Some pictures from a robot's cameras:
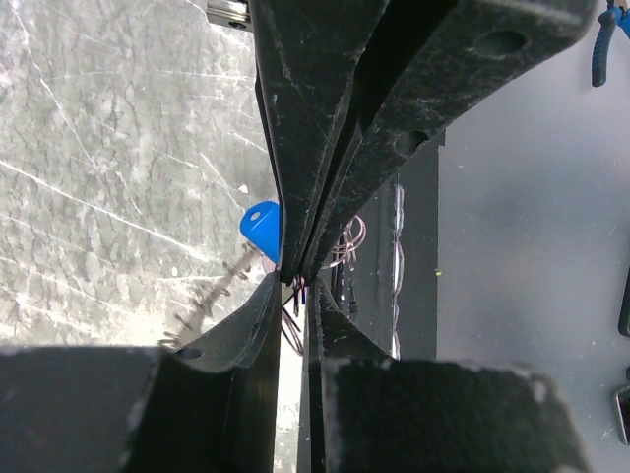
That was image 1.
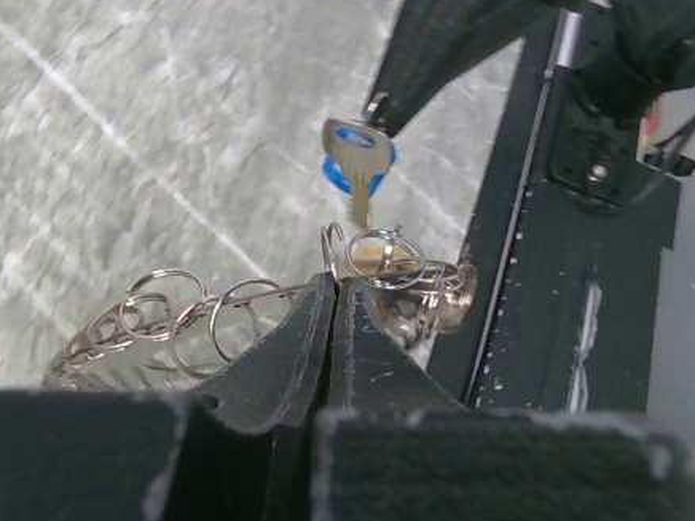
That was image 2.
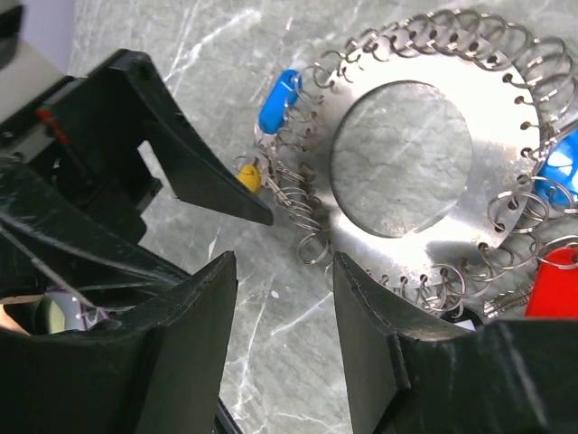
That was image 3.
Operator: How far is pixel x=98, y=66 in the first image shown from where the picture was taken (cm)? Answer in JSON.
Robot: {"result_cm": 36.6}
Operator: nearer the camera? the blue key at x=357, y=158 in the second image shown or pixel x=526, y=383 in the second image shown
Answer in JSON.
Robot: {"result": "blue key at x=357, y=158 in the second image shown"}
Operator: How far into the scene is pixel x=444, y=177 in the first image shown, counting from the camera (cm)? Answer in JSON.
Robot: {"result_cm": 45.6}
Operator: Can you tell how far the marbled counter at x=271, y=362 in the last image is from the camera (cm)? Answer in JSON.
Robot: {"result_cm": 27.6}
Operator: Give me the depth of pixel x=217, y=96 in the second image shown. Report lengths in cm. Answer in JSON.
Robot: {"result_cm": 44.6}
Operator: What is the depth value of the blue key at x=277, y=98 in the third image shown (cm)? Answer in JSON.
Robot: {"result_cm": 25.3}
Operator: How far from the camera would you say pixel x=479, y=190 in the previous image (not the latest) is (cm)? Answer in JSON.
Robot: {"result_cm": 46.2}
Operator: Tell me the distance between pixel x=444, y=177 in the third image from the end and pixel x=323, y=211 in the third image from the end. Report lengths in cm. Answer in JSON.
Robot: {"result_cm": 38.0}
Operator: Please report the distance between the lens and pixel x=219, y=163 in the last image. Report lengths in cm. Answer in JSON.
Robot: {"result_cm": 21.7}
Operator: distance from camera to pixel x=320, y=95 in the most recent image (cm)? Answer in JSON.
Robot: {"result_cm": 23.3}
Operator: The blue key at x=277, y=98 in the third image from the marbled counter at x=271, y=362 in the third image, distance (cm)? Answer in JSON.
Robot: {"result_cm": 19.9}
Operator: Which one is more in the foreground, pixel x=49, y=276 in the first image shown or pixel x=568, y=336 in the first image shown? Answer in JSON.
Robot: {"result": "pixel x=49, y=276 in the first image shown"}
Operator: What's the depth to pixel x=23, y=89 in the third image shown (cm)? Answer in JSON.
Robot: {"result_cm": 16.4}
